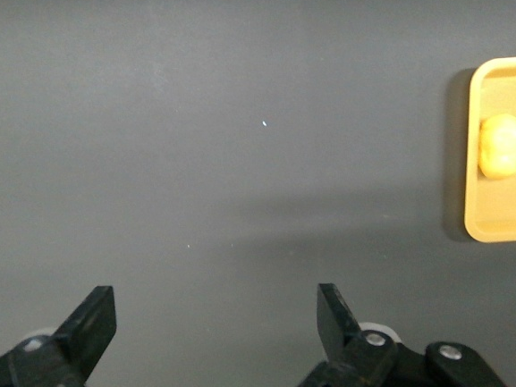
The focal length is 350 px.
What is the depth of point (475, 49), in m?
0.493
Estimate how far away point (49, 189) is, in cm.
52.0
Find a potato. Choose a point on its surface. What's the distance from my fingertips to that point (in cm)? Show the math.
Where the fingertips would meet: pixel (217, 307), depth ≈ 16.4 cm
Potato: pixel (501, 146), depth ≈ 47.2 cm
Ahead = object depth − fingertip depth = 47.2 − 16.4 = 30.8 cm
Right of the fingertips ≈ 37.1 cm
Down from the fingertips ≈ -10.4 cm
Total distance = √(ahead² + right² + down²) = √(30.8² + 37.1² + (-10.4)²) = 49.3 cm
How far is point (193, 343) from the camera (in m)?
0.564
